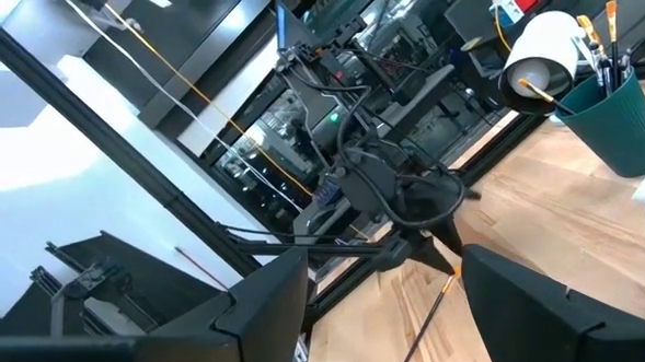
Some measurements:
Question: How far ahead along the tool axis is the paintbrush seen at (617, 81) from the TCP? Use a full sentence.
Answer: Measured along the approach axis, the fingertips are short of the paintbrush seen at (617, 81) by 31.1 cm.

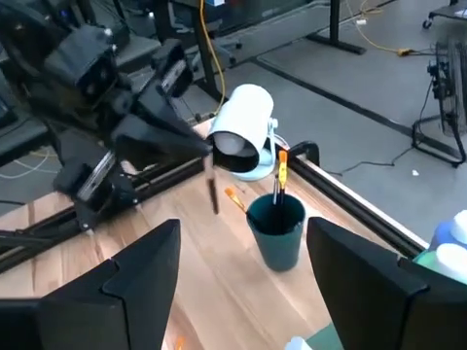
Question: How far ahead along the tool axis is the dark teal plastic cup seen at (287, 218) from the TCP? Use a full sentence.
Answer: Measured along the approach axis, the fingertips are short of the dark teal plastic cup seen at (287, 218) by 32.3 cm.

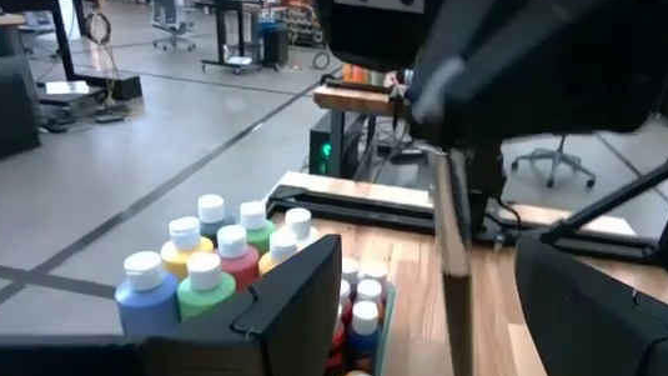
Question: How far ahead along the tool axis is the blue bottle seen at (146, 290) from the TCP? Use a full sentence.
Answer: Measured along the approach axis, the fingertips are short of the blue bottle seen at (146, 290) by 19.8 cm.

